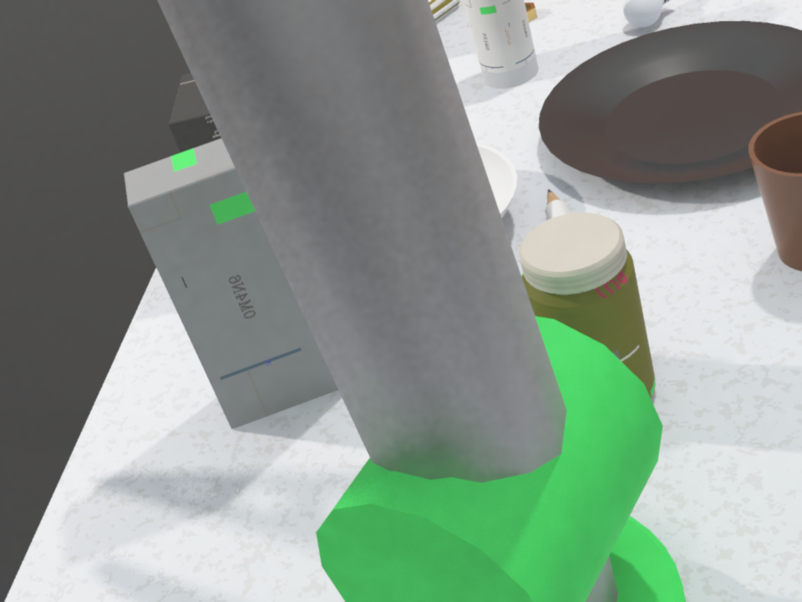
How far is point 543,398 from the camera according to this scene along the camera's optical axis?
48.5cm

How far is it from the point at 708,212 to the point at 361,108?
0.493m

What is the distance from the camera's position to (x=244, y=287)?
738mm

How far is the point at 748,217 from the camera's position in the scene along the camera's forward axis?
32.48 inches

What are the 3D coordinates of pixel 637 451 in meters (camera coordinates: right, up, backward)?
(0.098, -0.062, -0.531)

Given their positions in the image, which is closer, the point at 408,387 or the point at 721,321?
the point at 408,387

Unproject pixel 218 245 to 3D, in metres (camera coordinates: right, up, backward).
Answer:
(-0.103, 0.031, -0.719)

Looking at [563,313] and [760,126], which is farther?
[760,126]

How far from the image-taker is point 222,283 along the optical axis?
0.733m

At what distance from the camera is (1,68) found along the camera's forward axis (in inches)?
142.58

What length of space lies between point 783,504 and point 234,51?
0.388 metres

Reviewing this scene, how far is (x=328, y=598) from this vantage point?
0.664 metres

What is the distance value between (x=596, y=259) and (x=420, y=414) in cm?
21.5

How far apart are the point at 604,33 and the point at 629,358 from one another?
0.472 metres

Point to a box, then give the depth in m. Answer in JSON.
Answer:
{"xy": [226, 283], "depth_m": 0.734}

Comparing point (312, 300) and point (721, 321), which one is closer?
point (312, 300)

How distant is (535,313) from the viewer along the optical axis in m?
0.674

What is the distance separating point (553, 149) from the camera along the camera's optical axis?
91.4 centimetres
